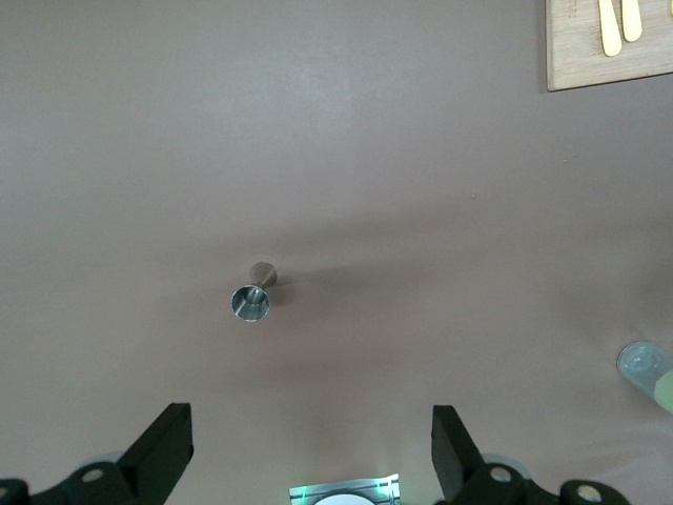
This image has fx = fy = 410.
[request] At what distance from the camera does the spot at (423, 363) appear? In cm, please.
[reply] 67.1 cm or so.
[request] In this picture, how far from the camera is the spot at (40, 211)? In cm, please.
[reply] The camera is 57.9 cm from the spot at (40, 211).
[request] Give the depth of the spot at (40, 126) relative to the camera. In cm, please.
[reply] Roughly 54.7 cm.
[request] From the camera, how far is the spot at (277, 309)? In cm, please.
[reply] Roughly 63.5 cm.
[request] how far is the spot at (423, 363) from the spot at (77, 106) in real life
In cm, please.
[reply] About 63.2 cm apart.
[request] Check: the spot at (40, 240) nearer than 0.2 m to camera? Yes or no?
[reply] No
